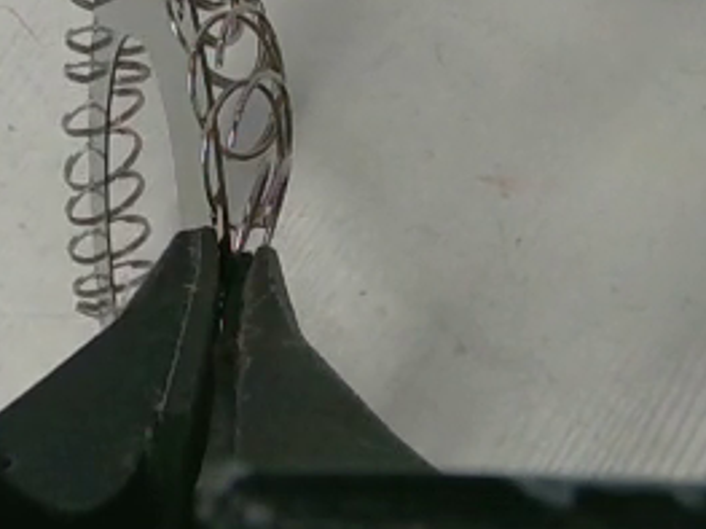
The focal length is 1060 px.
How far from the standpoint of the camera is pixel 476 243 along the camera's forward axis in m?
0.33

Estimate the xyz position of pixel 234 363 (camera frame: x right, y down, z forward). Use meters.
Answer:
(-0.011, 0.009, 0.099)

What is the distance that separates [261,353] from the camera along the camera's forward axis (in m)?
0.10

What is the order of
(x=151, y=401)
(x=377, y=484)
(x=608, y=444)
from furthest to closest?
(x=608, y=444), (x=151, y=401), (x=377, y=484)

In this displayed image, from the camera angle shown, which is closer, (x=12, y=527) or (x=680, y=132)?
(x=12, y=527)

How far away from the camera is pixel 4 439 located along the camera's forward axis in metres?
0.08

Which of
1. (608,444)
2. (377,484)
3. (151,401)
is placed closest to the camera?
(377,484)

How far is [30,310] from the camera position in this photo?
0.34m

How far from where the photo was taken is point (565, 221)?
326mm

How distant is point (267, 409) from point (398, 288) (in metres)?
0.24

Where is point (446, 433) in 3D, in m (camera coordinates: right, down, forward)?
(0.027, 0.050, 0.326)

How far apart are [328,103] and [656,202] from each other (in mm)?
104

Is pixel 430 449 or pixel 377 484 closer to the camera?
pixel 377 484

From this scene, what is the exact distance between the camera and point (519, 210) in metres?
0.33

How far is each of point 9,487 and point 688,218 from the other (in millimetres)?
305

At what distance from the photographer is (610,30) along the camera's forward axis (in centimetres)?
32.8

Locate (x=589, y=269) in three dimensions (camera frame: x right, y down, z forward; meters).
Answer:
(0.070, 0.001, 0.325)

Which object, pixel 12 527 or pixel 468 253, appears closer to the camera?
pixel 12 527

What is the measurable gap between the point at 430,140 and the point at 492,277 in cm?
4.6

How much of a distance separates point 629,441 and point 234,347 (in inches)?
9.48

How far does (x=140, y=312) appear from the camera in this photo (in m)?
0.11

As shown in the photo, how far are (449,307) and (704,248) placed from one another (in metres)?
0.08

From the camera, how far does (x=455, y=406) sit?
0.33 m
